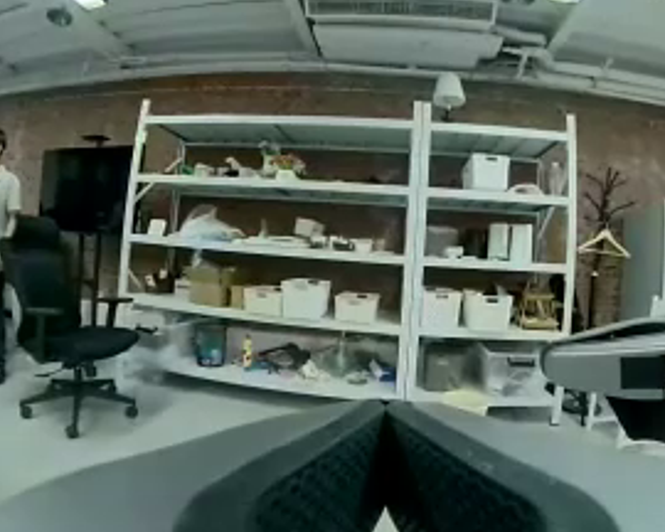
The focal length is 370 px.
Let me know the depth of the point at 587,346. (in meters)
0.19
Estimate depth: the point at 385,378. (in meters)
2.42
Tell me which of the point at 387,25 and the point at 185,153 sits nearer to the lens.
point at 387,25
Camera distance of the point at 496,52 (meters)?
2.25
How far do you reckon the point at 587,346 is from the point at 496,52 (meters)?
2.79
